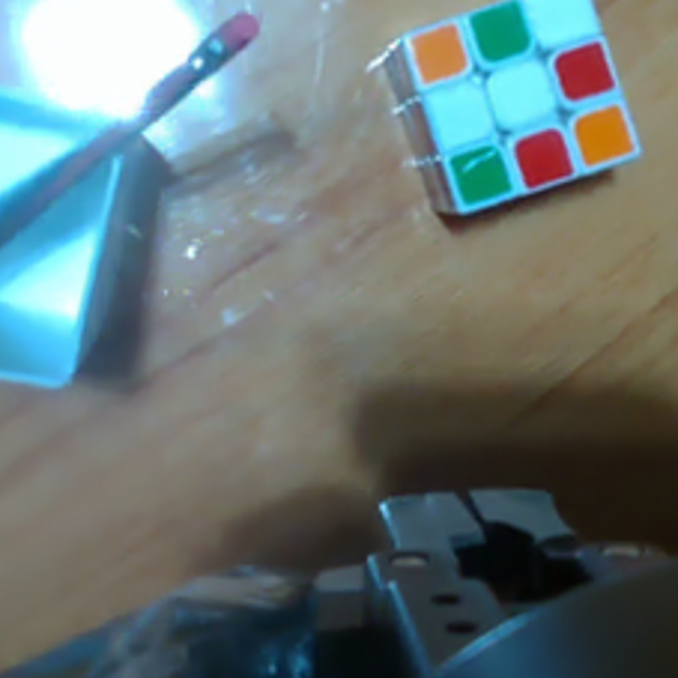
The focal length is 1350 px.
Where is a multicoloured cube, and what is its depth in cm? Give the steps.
Pixel: (515, 112)
Opposite edges: (481, 11), (540, 189)
Span in the image = √((540 − 481)² + (189 − 11)²) = 188 px
Physical span ≈ 5.4 cm
Depth = focal length × physical span / span in the image = 1350 × 5.4 / 188 = 38.8 cm
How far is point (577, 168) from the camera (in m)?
0.388
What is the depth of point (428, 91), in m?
0.388
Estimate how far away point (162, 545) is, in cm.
44.6
